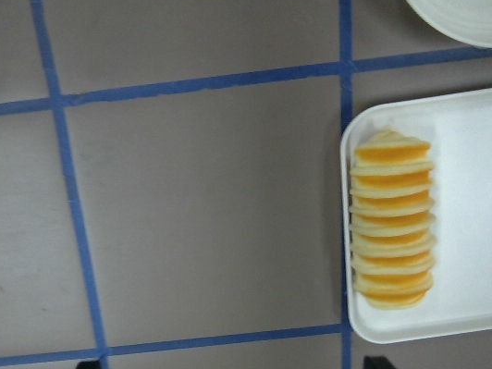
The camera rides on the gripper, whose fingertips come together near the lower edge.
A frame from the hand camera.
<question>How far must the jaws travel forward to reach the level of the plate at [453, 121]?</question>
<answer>About 21.1 centimetres, forward only.</answer>
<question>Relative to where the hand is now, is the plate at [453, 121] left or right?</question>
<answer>Right.</answer>
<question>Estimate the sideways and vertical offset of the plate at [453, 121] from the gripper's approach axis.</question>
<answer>Move 20.0 centimetres to the right and 11.2 centimetres up.</answer>
